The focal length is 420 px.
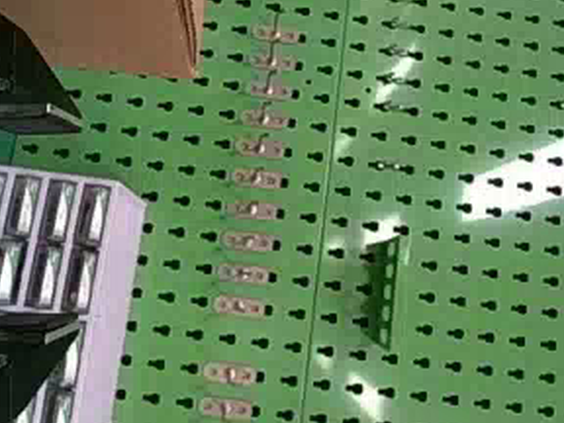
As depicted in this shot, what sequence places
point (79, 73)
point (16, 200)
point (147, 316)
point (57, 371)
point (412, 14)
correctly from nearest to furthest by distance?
point (57, 371) < point (16, 200) < point (147, 316) < point (79, 73) < point (412, 14)

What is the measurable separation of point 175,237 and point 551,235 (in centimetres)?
67.7

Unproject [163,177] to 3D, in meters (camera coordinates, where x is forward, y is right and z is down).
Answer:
(0.743, -0.211, -0.061)

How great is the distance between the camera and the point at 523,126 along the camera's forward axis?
819 mm

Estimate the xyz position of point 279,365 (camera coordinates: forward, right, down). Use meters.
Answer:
(0.710, -0.006, 0.261)

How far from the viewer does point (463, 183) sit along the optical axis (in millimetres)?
790

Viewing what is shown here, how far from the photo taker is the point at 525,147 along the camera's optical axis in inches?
31.93

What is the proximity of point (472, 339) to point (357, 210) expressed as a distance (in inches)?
11.86

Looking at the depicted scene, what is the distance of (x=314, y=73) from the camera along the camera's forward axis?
798mm

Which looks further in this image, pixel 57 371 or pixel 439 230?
pixel 439 230

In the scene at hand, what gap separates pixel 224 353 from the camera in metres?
0.704

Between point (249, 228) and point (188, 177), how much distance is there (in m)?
0.141

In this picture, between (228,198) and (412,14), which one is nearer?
(228,198)

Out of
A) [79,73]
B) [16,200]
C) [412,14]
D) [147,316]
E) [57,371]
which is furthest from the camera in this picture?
[412,14]

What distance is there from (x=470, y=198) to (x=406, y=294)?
214 millimetres

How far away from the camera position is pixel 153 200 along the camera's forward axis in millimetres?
757

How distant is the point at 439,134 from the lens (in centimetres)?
80.1

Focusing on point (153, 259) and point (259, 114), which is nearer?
point (153, 259)

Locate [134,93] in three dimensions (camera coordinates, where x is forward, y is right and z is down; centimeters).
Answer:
(76.3, -27.1, -21.6)

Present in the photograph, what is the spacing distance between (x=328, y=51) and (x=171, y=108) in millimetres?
313

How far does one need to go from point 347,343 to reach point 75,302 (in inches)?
17.33

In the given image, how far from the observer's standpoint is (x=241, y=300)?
28.32 inches

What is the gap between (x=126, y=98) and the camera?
0.760m
